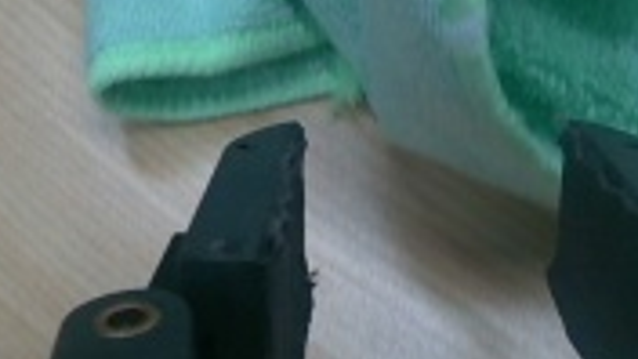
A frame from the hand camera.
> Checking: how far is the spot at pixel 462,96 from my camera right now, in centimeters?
That's 9.3 centimeters.
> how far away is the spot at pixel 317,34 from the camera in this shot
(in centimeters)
About 16.6 centimeters.
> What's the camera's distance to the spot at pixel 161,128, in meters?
Around 0.171 meters.
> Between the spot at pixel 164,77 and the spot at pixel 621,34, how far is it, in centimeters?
roughly 9.3 centimeters
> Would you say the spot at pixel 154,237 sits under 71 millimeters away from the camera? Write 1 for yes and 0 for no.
0
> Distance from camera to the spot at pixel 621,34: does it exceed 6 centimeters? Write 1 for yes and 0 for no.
1
